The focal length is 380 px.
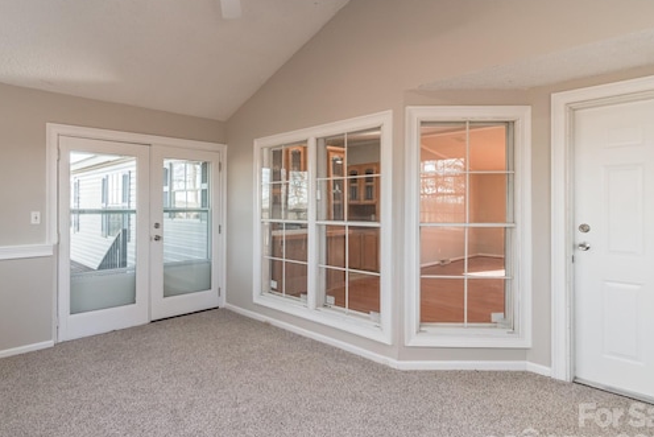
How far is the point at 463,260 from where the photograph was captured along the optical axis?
3.16 metres

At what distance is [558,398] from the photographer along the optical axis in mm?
2711

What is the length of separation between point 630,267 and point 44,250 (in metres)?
4.64

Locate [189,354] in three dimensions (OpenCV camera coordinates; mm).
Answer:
(-1192, 1160, 3205)

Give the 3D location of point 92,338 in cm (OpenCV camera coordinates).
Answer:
(-226, 115, 350)

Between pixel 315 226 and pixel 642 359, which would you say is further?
pixel 315 226

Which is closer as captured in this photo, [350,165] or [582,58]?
[582,58]

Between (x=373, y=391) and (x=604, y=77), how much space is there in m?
2.65

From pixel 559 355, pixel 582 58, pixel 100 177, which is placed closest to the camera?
pixel 582 58

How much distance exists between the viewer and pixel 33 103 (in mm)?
3107

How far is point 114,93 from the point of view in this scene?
3.47 meters

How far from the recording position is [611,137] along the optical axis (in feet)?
9.19

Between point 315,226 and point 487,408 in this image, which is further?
point 315,226

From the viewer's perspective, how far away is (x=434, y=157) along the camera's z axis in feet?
10.2

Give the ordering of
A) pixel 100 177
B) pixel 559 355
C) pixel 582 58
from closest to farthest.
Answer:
pixel 582 58
pixel 559 355
pixel 100 177

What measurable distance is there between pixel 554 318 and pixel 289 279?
92.0 inches

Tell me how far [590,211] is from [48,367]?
4271 mm

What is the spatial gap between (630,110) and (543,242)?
104 centimetres

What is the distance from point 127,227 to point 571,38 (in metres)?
4.00

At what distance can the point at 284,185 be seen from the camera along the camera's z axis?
406 cm

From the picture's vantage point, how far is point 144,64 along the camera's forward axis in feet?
10.6

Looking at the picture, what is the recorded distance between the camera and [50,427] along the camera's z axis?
83.2 inches

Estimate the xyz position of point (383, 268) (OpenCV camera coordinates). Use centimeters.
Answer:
(44, 40, 317)
